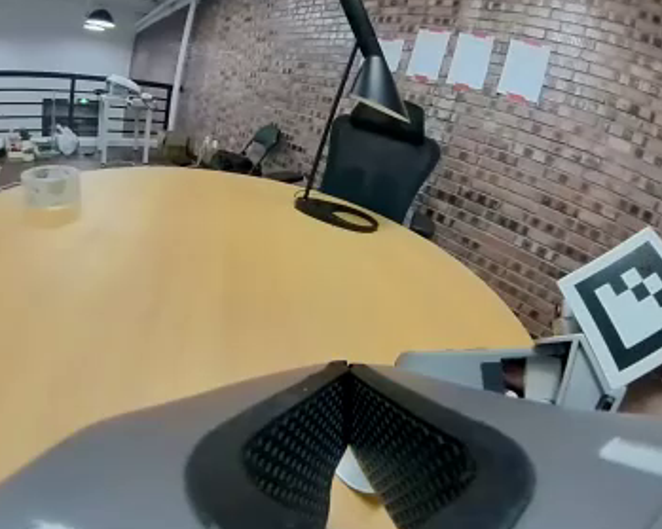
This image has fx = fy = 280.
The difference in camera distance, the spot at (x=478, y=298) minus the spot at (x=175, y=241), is 8.3 centimetres.
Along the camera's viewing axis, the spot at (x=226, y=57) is 276.9 centimetres out.
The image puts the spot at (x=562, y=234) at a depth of 114.0 centimetres.
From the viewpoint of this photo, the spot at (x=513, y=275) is 134.4 centimetres away.
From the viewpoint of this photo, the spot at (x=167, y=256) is 38.2 centimetres away.
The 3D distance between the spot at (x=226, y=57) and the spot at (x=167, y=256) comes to 354.5 centimetres.
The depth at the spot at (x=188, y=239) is 43.4 centimetres.
